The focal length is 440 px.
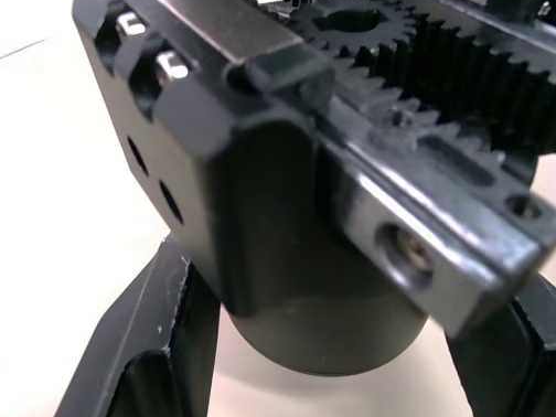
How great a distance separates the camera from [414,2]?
6.0cm

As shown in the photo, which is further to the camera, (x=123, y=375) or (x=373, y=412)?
(x=373, y=412)

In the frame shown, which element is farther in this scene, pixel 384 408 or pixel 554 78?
pixel 384 408

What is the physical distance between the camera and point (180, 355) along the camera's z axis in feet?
0.205

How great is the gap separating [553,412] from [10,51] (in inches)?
11.13

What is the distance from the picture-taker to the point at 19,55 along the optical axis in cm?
23.6

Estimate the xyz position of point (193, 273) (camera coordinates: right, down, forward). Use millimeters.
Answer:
(-14, 10, 70)

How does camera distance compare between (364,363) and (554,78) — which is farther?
(364,363)

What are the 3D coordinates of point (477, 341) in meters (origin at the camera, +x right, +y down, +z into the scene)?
(0.033, 0.022, 0.072)

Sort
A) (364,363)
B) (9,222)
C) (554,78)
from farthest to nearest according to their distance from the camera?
(9,222) → (364,363) → (554,78)

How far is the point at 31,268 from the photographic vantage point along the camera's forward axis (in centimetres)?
12.6

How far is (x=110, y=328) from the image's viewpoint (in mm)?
64

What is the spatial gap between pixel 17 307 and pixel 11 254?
2.1 cm

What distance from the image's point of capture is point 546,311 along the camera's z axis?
62 mm

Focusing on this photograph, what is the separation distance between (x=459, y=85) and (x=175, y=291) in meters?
0.051

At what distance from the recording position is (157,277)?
7.0 centimetres

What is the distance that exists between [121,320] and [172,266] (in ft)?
0.037

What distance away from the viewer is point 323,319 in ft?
0.231

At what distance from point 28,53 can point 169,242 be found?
22.1 cm

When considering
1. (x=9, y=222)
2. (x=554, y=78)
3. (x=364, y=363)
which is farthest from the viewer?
(x=9, y=222)

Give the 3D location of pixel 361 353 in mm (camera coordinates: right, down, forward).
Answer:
(15, 26, 80)

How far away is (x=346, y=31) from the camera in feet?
0.207
